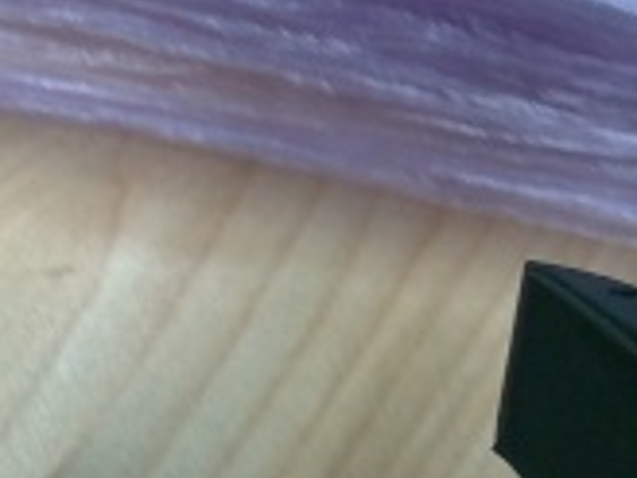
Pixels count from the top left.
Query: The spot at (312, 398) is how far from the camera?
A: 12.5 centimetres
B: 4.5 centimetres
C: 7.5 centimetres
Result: A
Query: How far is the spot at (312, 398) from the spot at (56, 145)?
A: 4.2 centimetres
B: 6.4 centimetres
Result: B
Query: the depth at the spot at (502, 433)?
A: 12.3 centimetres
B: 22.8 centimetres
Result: A
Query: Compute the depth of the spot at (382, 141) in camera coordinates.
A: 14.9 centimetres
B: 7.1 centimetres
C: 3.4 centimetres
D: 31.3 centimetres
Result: A
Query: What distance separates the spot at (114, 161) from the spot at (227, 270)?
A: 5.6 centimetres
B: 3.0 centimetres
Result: B
